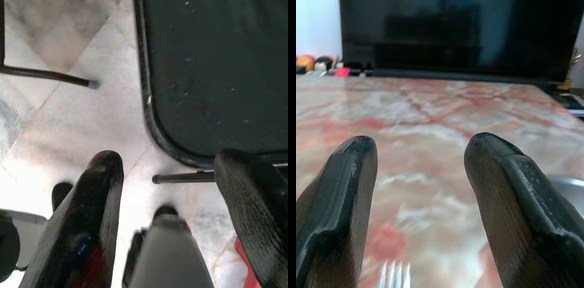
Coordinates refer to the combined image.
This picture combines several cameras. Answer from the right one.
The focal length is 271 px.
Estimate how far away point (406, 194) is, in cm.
31.9
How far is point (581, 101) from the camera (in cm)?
109.4
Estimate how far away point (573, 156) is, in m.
0.415
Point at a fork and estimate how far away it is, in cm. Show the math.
Position in the image: (393, 276)
Edges: (379, 274), (410, 274)
Span in pixels = 410 - 379 = 31 px
Actual span ≈ 2.5 cm
Depth = focal length × actual span / span in pixels = 271 × 2.5 / 31 = 21.9 cm
